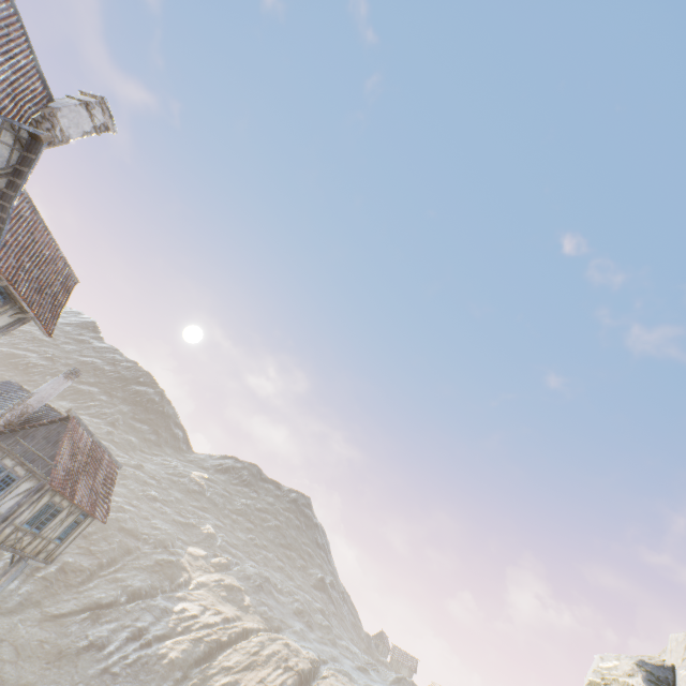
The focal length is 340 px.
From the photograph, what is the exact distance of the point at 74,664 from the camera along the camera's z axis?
2938 centimetres

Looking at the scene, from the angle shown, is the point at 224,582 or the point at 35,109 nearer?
the point at 35,109

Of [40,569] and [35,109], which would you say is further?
[40,569]

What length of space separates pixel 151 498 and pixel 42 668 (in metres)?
43.2

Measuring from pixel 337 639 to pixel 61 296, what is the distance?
3119 inches

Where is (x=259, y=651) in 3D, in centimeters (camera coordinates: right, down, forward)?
(-1017, 3773, 4200)

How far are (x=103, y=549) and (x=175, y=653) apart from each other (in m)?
17.1

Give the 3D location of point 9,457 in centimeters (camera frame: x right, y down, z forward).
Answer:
(-1720, 588, 1767)

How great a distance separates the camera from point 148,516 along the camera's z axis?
199 feet

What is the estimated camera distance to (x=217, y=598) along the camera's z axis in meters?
50.6

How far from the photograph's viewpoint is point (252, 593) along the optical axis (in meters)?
58.5

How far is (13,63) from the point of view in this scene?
12133 mm

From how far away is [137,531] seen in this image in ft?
175

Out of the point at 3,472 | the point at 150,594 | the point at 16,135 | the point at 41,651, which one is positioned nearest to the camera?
the point at 16,135

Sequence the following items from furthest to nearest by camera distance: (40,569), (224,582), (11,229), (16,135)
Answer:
(224,582) → (40,569) → (11,229) → (16,135)

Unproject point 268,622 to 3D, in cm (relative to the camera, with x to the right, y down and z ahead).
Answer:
(-1135, 4256, 5228)

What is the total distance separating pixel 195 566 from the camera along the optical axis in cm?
5591

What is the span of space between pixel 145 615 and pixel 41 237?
141ft

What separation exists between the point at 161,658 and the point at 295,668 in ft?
54.6

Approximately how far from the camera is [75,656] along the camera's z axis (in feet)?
98.3

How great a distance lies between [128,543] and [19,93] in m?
56.0

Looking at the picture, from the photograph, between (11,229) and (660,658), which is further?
(660,658)

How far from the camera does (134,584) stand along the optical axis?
42000mm
